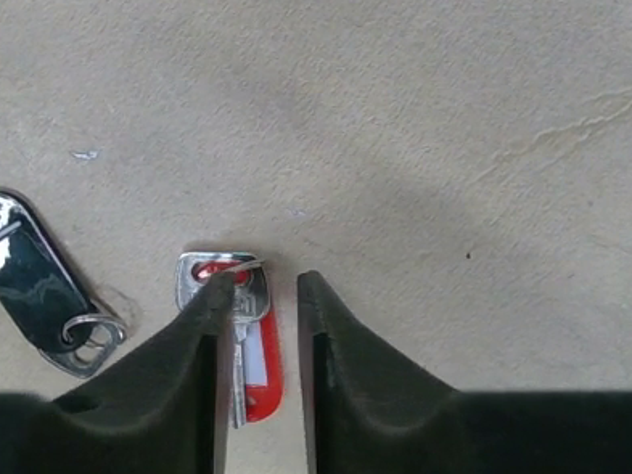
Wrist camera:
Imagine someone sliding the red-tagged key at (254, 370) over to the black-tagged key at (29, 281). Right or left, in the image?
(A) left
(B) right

A

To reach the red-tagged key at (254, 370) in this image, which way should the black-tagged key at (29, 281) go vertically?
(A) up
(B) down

B

